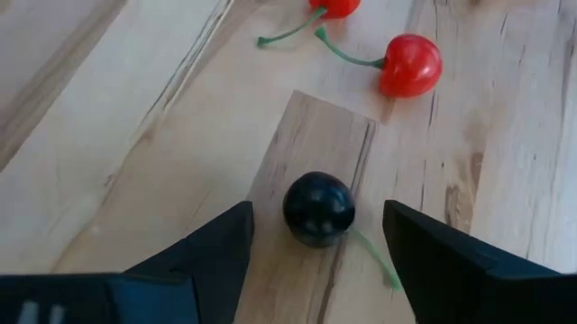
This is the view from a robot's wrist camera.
- how far to the small black ball seen at (319, 202) from gripper tips in each direction
(Unit: cm)
- Left by 0.2 cm; up by 1.0 cm; back by 1.1 cm
- Looking at this frame, how far are the fingertips from the stem seen at (317, 14)?
(1) 2.0 cm (2) 9.0 cm (3) 4.2 cm
- 2
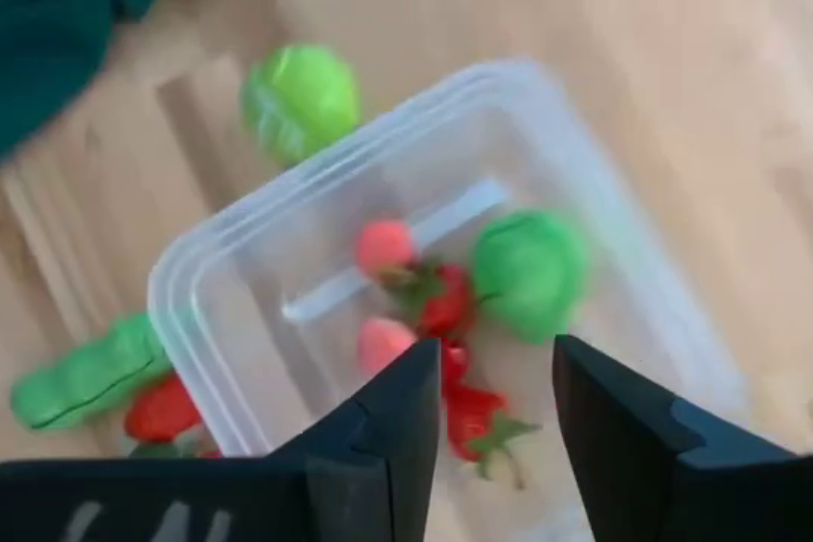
- Looking at this frame, how far are the fingertips from the round pink toy fruit seen at (389, 337)?
(1) 11.0 cm (2) 5.4 cm
- 1
